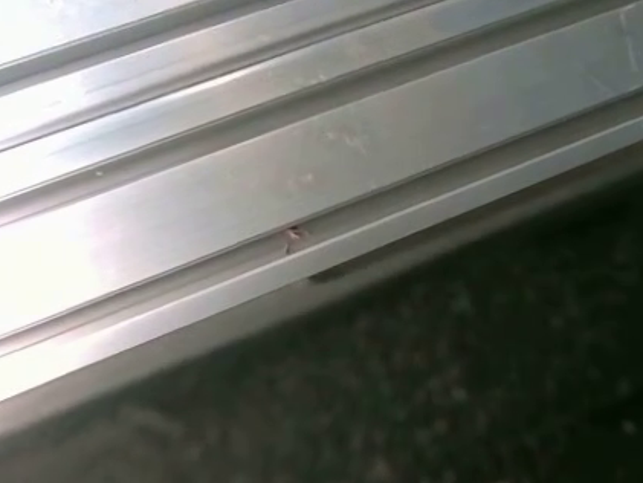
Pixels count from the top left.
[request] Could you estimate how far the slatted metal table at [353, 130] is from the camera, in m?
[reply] 0.202 m or so.
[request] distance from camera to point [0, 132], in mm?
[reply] It's roughly 198 mm from the lens.
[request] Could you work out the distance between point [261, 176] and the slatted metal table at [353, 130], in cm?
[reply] Straight line: 3.4 cm.
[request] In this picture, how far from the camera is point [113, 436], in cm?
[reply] Estimated at 17.9 cm.
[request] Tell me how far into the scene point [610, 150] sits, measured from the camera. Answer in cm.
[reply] That's 20.1 cm.
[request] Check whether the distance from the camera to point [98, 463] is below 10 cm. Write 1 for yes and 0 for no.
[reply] 0
